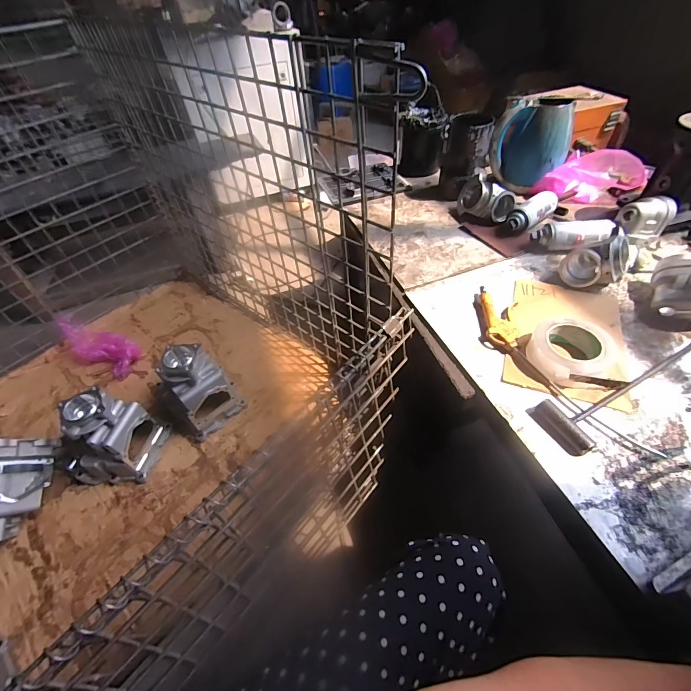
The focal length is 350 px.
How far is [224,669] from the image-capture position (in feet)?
2.090

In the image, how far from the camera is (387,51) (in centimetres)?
37.7

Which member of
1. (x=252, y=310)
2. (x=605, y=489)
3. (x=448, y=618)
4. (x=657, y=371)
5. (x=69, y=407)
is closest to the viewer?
(x=448, y=618)

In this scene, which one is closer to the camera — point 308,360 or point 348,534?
point 348,534

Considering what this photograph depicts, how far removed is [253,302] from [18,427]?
71.7cm

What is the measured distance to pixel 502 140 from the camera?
2.993ft

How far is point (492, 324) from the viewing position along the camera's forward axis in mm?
633

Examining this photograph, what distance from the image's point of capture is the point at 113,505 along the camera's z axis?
2.673 feet

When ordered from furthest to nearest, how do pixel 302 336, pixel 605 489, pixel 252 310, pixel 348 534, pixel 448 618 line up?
pixel 252 310 > pixel 302 336 > pixel 348 534 > pixel 605 489 > pixel 448 618

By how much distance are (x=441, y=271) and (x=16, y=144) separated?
3.614ft

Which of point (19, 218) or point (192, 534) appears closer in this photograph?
point (192, 534)

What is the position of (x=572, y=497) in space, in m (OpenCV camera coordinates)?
(0.297, 0.199, 0.455)

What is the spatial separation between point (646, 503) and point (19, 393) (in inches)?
58.79

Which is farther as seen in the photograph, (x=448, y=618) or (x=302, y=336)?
(x=302, y=336)

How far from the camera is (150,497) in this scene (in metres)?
0.821

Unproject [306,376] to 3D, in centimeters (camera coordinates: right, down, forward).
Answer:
(-11.2, 8.8, 98.4)

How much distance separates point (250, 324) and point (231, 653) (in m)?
0.830

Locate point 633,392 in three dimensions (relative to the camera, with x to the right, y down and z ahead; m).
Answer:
(0.453, 0.074, 0.547)

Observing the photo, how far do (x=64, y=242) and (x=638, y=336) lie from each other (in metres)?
1.431

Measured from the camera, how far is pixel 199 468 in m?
0.864

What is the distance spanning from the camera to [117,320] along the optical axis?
122.5 centimetres

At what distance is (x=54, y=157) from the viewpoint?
3.087 feet

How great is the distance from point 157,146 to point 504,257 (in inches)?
36.07
